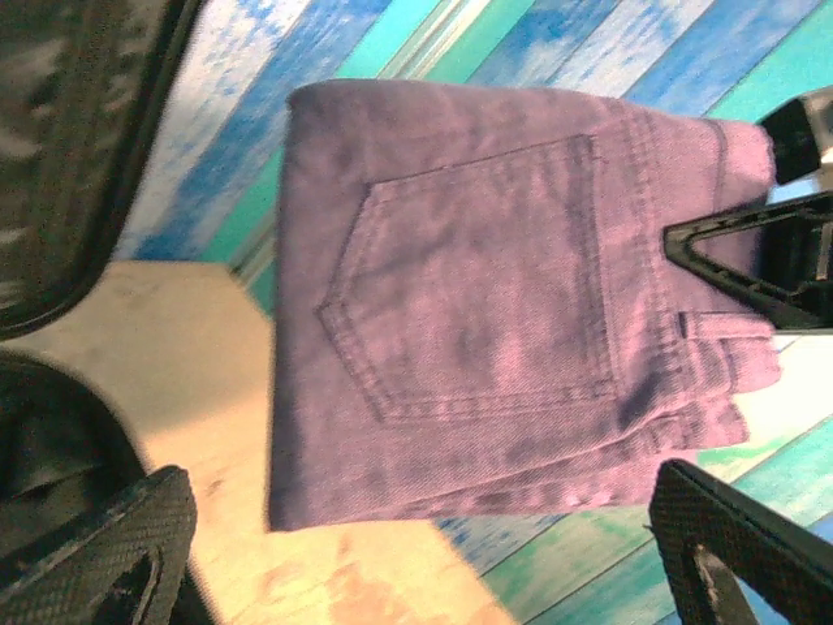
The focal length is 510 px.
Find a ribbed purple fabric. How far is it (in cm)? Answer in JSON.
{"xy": [499, 350], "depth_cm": 24.5}
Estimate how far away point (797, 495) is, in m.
0.519
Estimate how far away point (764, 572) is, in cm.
6.5
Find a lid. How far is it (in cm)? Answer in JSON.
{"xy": [87, 65], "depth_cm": 26.3}
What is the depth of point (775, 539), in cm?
6.3
